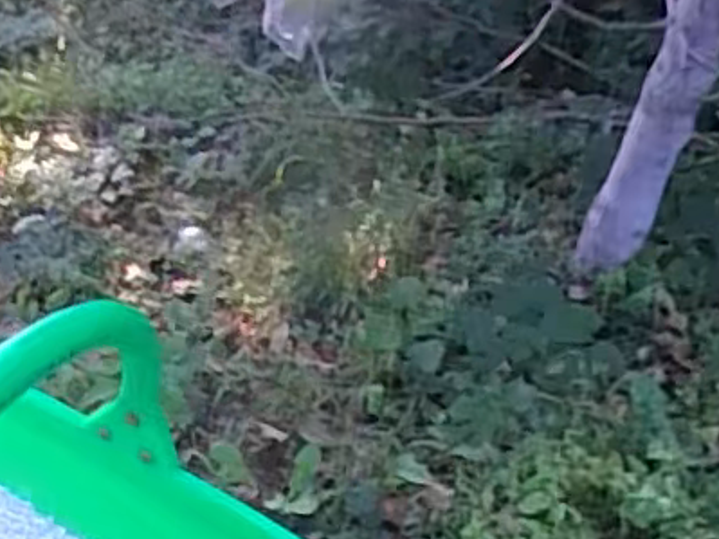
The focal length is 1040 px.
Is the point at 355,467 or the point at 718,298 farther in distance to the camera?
the point at 718,298

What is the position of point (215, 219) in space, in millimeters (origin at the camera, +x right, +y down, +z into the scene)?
(-292, -101, 2097)

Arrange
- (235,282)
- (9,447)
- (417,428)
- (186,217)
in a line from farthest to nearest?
1. (186,217)
2. (235,282)
3. (417,428)
4. (9,447)

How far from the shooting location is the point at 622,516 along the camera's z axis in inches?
57.99

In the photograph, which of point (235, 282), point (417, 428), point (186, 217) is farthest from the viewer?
point (186, 217)

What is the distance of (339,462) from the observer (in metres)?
1.529

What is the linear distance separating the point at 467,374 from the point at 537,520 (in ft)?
1.062

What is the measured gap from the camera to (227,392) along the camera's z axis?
164.1 cm

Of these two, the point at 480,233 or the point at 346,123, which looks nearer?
the point at 480,233

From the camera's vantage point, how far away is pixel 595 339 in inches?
73.06

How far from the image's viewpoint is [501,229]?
2.043 m

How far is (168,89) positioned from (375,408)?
115.2 cm

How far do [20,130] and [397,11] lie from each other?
3.084ft

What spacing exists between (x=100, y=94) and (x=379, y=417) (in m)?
1.289

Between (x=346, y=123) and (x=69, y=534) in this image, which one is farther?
(x=346, y=123)

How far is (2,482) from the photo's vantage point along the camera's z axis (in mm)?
679

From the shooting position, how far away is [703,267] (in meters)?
2.083

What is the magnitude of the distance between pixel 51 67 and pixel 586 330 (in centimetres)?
148.3

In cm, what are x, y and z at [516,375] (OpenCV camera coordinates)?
(24.8, 17.0, 167.4)

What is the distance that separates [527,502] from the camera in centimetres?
142.8

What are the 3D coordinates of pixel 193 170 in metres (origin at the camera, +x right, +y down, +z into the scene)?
(-0.361, -0.214, 2.256)

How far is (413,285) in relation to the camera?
187.6 centimetres

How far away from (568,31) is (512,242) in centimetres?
80.4
